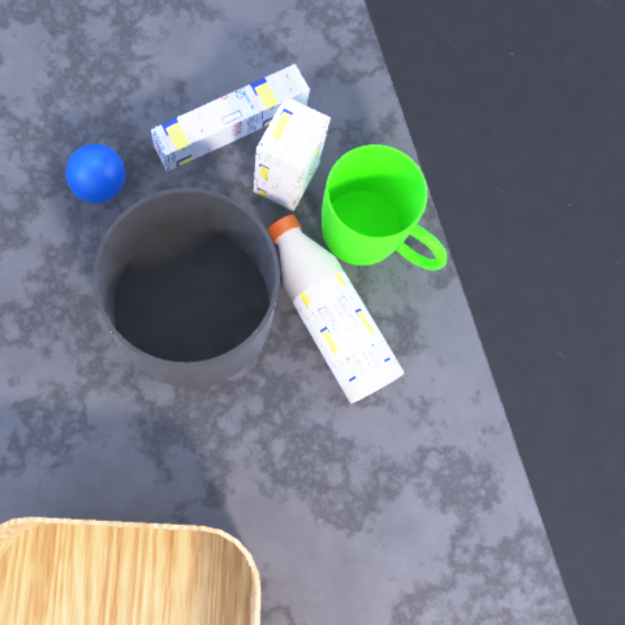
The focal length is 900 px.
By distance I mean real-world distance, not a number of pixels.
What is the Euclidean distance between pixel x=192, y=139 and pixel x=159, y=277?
13.6 cm
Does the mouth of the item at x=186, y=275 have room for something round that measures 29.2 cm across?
No
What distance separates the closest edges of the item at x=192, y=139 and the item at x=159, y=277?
6.3 cm
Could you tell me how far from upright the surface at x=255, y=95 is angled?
90 degrees
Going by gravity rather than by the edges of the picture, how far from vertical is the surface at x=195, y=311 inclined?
90 degrees
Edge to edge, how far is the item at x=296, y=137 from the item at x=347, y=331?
1.6 cm
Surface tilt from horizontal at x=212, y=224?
89 degrees
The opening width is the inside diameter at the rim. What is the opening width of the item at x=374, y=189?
8.5 cm
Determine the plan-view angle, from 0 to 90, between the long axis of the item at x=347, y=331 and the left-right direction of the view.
60 degrees
